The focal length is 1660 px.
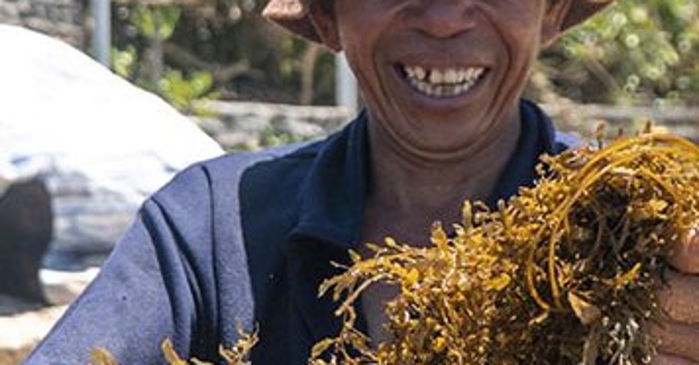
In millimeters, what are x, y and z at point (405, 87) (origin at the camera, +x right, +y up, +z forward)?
(59, 100, 1745)

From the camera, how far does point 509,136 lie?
5.81 feet

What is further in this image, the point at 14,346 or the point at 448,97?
the point at 14,346

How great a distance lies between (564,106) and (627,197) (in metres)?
17.4

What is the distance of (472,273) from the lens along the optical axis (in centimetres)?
133

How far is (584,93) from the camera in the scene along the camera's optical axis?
20.7m

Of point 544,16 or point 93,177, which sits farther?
point 93,177

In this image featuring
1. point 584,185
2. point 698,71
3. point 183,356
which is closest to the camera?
point 584,185

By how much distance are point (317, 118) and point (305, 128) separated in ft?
0.68

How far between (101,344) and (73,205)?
6083mm

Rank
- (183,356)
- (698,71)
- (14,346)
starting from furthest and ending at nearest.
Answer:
(698,71), (14,346), (183,356)

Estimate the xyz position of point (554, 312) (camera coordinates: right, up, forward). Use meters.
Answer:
(0.16, -0.10, 1.29)

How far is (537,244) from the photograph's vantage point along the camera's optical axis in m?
1.29

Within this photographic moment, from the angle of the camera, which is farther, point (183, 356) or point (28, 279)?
point (28, 279)

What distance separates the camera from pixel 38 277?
7.62 meters

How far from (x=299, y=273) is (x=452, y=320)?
402 mm

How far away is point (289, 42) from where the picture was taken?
17.5m

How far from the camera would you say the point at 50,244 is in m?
7.68

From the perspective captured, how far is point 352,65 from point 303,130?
1085 centimetres

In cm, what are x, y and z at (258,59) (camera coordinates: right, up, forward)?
(-99, 133, 1810)

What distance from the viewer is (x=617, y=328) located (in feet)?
4.17

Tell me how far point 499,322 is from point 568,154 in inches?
5.9

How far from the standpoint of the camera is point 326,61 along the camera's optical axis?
703 inches
